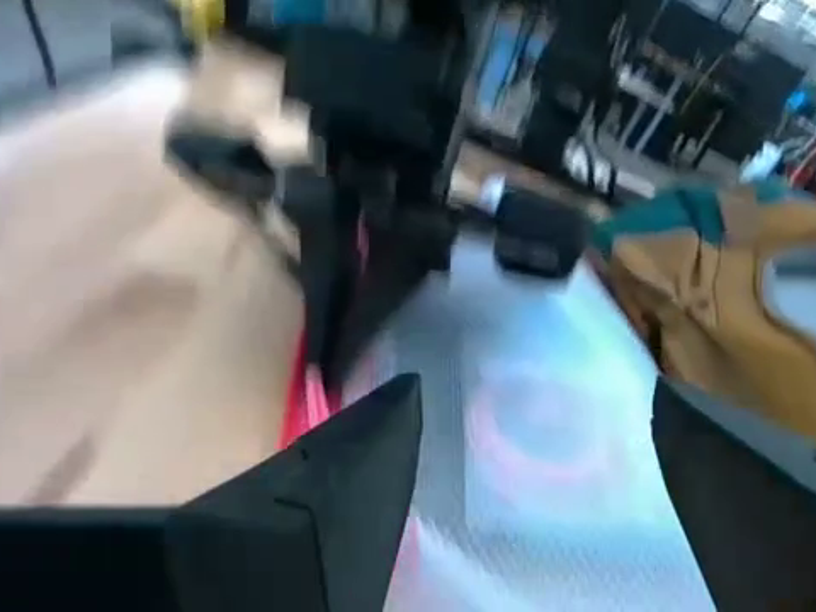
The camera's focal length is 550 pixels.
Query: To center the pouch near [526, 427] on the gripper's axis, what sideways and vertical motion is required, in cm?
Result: Move the gripper 0.7 centimeters right and 9.3 centimeters down.
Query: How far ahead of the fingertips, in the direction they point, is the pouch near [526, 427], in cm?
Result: 13.1 centimeters from the fingertips.
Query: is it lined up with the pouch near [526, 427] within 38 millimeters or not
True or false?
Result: false
